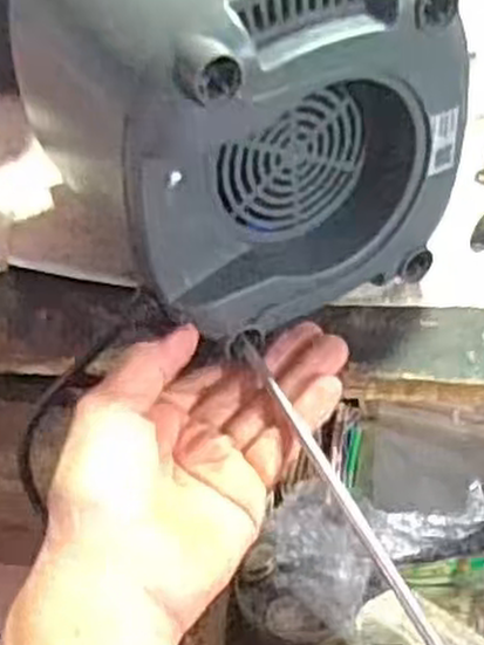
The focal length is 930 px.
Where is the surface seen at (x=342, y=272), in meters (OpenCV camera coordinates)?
(0.048, -0.023, 0.441)

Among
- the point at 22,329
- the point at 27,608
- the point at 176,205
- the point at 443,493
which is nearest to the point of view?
the point at 27,608

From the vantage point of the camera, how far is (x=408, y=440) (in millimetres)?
571

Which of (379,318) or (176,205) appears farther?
(379,318)

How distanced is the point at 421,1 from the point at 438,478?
287 mm

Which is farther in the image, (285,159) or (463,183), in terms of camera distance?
(463,183)

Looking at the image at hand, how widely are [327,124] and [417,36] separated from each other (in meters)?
0.059

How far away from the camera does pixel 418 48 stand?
393 millimetres

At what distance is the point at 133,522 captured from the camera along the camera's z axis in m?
0.347

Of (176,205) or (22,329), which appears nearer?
(176,205)

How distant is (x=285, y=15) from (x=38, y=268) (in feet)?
0.659

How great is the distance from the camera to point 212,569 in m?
0.360

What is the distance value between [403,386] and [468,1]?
0.324 meters

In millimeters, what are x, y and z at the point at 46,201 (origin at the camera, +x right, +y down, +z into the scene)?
(-111, -67, 549)

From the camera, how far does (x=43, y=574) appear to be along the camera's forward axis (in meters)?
0.339

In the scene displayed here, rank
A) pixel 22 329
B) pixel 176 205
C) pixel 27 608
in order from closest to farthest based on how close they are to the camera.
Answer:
1. pixel 27 608
2. pixel 176 205
3. pixel 22 329

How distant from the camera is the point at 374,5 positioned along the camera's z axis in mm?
386

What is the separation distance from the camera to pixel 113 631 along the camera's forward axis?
33.1 centimetres

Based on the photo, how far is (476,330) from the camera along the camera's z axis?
0.466 metres

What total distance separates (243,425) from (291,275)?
0.073 meters

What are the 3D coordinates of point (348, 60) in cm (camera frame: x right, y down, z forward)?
(4.3, -10.2, 37.9)

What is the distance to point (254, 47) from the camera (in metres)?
0.360

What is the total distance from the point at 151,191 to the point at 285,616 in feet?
0.838
